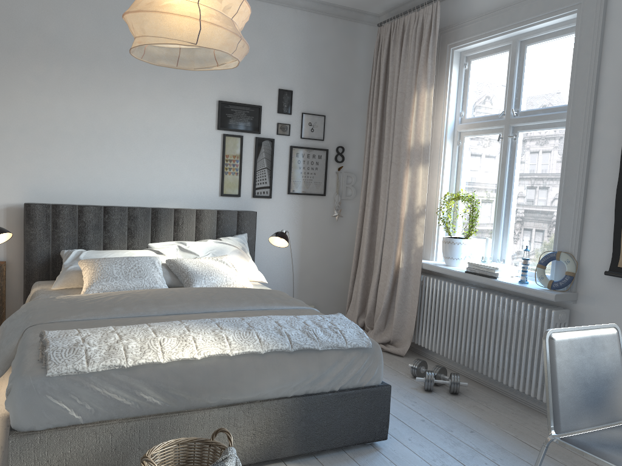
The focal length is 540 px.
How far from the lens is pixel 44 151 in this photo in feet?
12.5

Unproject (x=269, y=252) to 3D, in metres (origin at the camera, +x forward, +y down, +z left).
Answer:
(4.66, 0.08, 0.36)

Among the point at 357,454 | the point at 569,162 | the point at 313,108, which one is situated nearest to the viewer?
the point at 357,454

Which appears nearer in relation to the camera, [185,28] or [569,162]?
[185,28]

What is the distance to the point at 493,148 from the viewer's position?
382cm

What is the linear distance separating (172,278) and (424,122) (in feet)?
6.93

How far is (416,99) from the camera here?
400 cm

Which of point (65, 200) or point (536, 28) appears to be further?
point (65, 200)

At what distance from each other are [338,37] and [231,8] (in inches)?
140

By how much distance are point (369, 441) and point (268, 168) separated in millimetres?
2584

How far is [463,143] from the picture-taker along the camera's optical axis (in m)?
4.07

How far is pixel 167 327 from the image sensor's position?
2375 mm

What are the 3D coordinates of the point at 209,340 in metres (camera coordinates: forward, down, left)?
(2.30, 0.42, 0.43)

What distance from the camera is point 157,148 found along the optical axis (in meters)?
4.15

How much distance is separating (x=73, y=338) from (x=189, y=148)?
7.80 ft

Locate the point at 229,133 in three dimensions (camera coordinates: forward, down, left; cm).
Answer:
(438, -89, 66)

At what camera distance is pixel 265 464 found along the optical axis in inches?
96.0

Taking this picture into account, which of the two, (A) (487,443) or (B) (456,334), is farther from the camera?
(B) (456,334)

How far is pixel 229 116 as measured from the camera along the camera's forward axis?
4355mm

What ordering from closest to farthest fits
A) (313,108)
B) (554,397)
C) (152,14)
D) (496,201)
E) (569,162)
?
1. (152,14)
2. (554,397)
3. (569,162)
4. (496,201)
5. (313,108)

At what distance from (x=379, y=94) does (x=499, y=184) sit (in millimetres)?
1320

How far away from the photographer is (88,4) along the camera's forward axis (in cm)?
383

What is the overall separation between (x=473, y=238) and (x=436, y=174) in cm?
58
